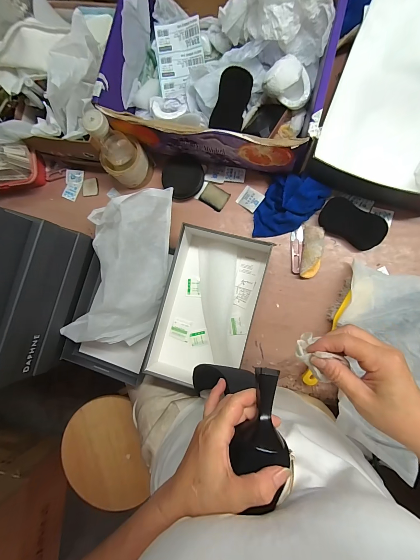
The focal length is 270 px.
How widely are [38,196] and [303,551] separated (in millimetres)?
825

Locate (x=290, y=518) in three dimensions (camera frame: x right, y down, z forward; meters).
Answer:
(0.063, 0.187, 0.211)

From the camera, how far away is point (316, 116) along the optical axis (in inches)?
17.01

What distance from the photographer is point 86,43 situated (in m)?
0.500

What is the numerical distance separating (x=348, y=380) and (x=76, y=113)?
66.4cm

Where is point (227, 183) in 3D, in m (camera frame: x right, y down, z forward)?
(0.039, -0.216, 0.599)

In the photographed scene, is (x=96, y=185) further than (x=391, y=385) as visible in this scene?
Yes

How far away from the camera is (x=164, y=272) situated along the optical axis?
547 millimetres

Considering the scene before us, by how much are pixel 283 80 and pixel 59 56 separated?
1.352ft

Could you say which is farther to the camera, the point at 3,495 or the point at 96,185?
the point at 3,495

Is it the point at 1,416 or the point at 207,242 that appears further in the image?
the point at 1,416

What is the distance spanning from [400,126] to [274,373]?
0.533 meters

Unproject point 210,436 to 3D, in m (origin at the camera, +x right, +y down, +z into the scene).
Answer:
(0.000, 0.152, 0.262)

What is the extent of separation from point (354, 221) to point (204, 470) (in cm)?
50.8

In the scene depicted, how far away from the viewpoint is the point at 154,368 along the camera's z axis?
1.924 feet

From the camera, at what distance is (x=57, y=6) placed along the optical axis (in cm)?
58.7

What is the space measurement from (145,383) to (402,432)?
47.8 cm

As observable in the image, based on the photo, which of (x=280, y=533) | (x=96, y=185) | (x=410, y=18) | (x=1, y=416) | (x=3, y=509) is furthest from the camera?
(x=1, y=416)

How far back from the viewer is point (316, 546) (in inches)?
7.34

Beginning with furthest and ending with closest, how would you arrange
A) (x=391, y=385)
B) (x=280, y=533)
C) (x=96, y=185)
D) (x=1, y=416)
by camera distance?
1. (x=1, y=416)
2. (x=96, y=185)
3. (x=391, y=385)
4. (x=280, y=533)

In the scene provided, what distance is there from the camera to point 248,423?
286mm

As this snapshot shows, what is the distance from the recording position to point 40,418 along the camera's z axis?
1.296 metres

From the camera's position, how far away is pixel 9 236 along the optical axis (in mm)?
416
